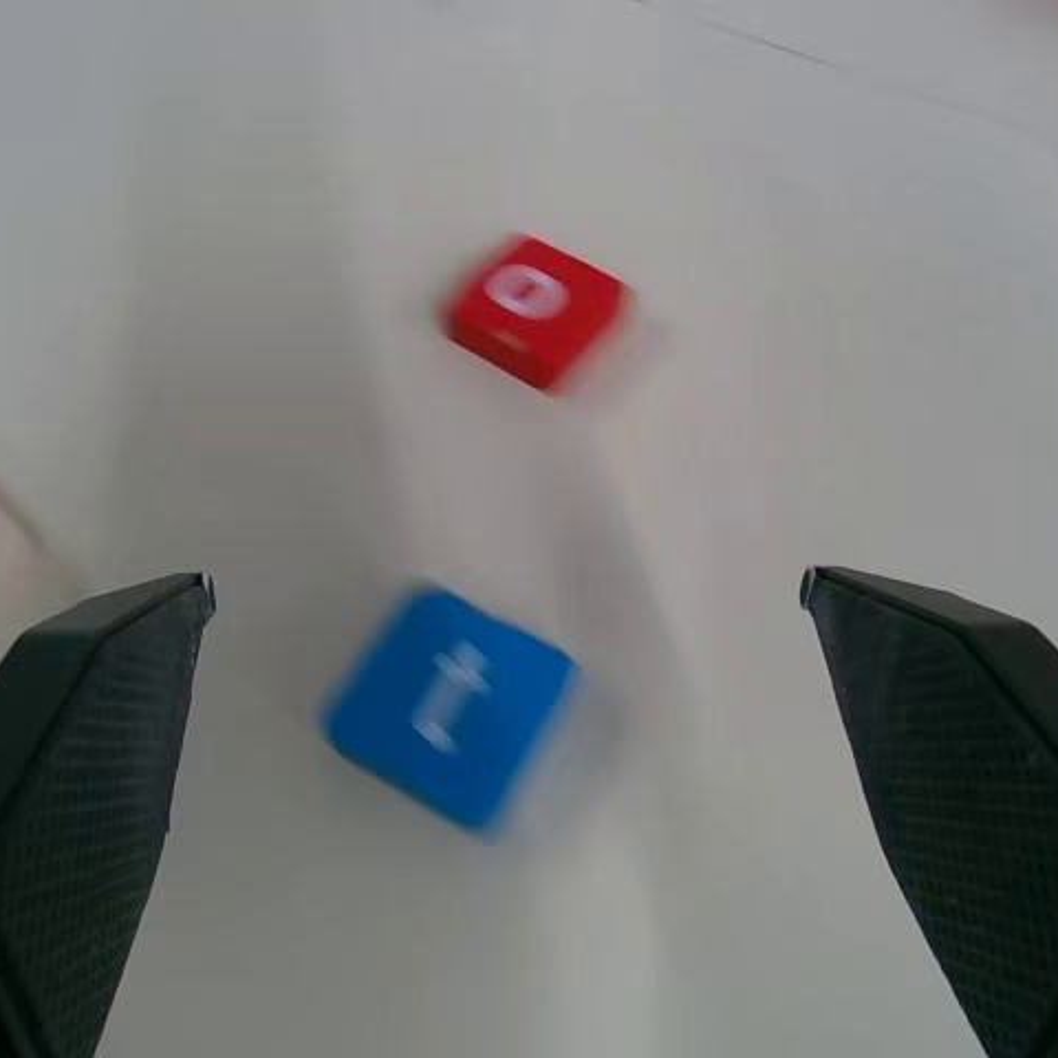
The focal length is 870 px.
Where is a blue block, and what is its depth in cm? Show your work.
Location: (446, 706)
Edges: (362, 656), (533, 749)
Span in pixels = √((533 − 362)² + (749 − 656)²) = 195 px
True span ≈ 3.0 cm
Distance = focal length × true span / span in pixels = 870 × 3.0 / 195 = 13.4 cm
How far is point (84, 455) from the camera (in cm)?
16.9
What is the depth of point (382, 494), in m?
0.158
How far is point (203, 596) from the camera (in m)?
0.104
